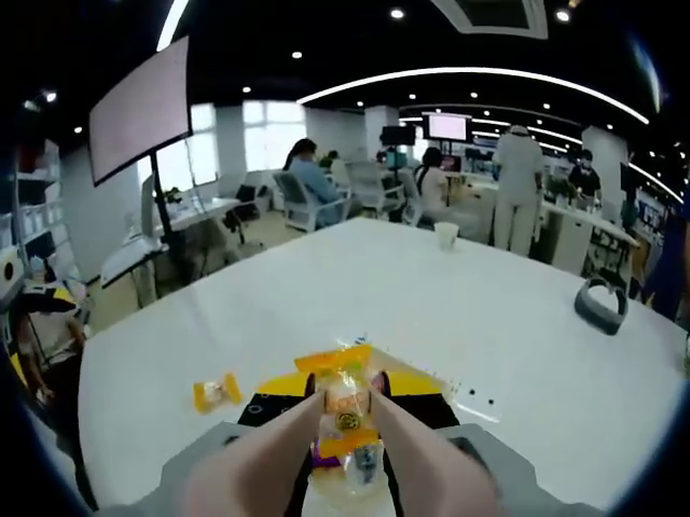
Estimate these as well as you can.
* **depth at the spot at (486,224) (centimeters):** 207
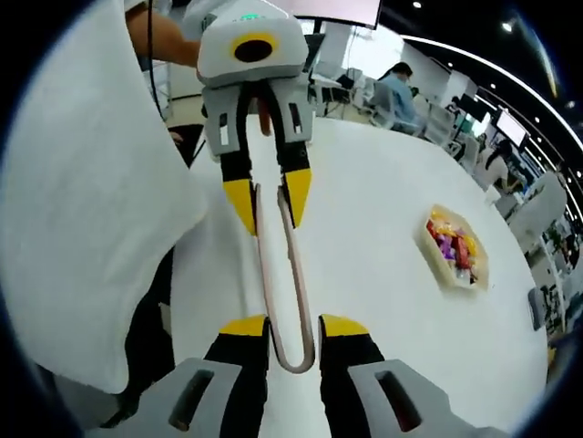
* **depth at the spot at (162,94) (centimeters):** 219
